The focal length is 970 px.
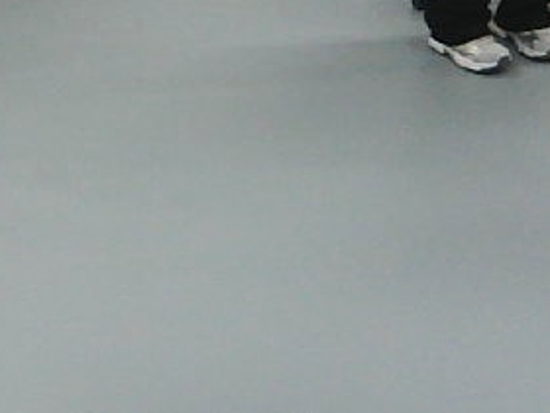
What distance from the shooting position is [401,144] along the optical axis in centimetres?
224.3

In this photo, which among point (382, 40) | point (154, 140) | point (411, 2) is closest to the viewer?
point (154, 140)

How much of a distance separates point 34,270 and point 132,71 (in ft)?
3.240

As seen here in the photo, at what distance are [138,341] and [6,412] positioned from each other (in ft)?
0.830

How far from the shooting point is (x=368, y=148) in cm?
221.9

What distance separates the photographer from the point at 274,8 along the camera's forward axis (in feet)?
10.089

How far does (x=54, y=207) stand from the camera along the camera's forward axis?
1.952 m

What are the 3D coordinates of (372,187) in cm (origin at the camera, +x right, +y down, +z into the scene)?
(20.2, -3.9, 206.1)

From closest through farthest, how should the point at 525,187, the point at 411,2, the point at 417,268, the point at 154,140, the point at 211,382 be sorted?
the point at 211,382
the point at 417,268
the point at 525,187
the point at 154,140
the point at 411,2

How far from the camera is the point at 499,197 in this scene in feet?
6.657

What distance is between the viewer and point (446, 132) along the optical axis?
2.299m

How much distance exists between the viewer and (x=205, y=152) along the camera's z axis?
86.28 inches

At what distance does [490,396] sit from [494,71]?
1.339m

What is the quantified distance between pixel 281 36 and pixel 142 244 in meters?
1.191

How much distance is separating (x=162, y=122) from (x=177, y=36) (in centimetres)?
59.2

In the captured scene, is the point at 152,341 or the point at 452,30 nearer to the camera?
the point at 152,341

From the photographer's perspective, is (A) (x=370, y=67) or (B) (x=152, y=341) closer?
(B) (x=152, y=341)

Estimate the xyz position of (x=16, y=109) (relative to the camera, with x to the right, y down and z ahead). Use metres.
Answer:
(-0.638, -0.242, 2.375)

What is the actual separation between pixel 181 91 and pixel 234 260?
816 mm

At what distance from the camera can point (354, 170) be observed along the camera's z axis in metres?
2.131

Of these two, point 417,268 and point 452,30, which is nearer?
point 417,268

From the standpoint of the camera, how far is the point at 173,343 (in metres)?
1.571

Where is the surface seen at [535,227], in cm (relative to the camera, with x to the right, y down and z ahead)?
(49.8, 4.1, 192.9)
